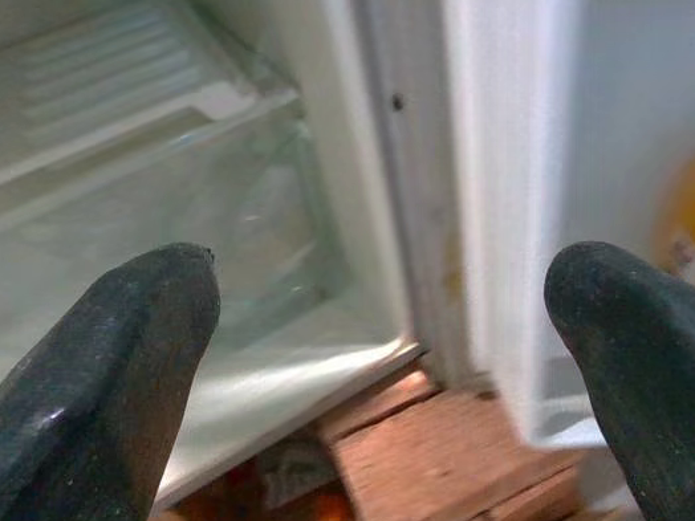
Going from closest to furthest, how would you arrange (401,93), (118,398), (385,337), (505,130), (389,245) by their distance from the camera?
(118,398) < (505,130) < (401,93) < (389,245) < (385,337)

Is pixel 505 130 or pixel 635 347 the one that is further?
pixel 505 130

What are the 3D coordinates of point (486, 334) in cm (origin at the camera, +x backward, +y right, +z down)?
(-36.1, 9.2, 5.0)

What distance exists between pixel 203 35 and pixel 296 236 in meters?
0.182

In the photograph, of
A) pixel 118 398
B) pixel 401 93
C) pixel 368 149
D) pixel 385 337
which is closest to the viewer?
pixel 118 398

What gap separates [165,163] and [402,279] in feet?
0.641

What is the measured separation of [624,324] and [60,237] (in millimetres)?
374

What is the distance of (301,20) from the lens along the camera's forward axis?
315 mm

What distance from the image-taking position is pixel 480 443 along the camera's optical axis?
469 mm

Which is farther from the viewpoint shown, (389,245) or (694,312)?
(389,245)

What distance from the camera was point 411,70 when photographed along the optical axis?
0.853 ft

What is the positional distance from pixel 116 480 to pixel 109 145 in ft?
1.057

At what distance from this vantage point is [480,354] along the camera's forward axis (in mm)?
400

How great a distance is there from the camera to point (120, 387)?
0.207ft

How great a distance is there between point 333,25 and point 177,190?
175 millimetres

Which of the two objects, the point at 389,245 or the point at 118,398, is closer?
the point at 118,398

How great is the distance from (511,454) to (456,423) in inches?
2.03

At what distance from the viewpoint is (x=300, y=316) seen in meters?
0.534

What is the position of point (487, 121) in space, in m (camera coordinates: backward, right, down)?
(-0.225, 0.059, -0.059)

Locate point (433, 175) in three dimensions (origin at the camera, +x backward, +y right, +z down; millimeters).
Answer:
(-301, 48, -48)

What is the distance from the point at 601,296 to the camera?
0.279 ft

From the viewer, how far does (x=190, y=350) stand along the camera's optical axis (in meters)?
0.091

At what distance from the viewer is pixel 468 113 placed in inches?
9.49
